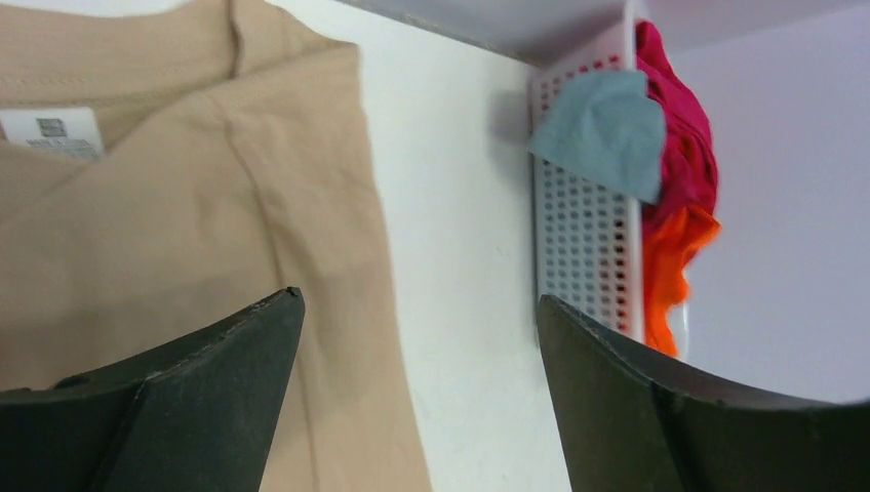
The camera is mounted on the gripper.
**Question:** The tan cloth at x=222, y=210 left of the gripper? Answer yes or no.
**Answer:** yes

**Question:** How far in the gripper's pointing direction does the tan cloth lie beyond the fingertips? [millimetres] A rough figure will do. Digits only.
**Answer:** 44

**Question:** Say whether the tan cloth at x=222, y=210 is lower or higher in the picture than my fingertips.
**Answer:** higher

